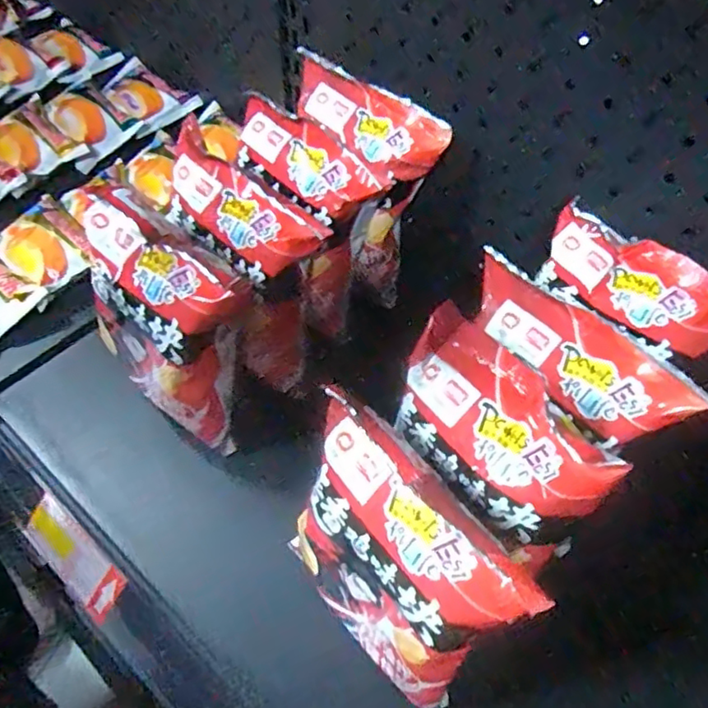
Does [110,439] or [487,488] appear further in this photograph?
[110,439]

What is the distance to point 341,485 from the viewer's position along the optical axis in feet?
0.977

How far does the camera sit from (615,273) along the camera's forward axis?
358 mm

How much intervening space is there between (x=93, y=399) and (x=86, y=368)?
0.025 metres

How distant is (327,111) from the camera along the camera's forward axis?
1.474 feet

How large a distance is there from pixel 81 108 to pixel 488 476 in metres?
0.536

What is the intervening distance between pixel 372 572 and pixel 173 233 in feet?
0.752

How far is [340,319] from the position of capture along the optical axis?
1.597ft

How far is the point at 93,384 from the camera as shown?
1.597 feet

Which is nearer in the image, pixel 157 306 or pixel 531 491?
pixel 531 491

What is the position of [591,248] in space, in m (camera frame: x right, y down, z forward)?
(0.142, -0.063, 0.363)

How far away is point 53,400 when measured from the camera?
1.578ft

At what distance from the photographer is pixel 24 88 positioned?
62.5 centimetres

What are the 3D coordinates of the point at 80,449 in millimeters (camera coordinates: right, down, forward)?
(-215, 75, 485)

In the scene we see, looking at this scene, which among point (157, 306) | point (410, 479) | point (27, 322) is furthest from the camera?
point (27, 322)

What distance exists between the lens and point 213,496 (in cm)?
50.6

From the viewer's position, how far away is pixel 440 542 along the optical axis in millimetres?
265

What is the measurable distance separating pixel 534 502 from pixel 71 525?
318 mm

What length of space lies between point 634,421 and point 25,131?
0.568 metres

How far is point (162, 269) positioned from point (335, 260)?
133mm

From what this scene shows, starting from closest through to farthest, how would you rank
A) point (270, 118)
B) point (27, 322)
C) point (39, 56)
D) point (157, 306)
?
point (157, 306), point (270, 118), point (27, 322), point (39, 56)

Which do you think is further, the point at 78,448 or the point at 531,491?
the point at 78,448

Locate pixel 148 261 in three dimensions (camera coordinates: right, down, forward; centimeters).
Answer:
(-11.8, -5.4, 35.6)
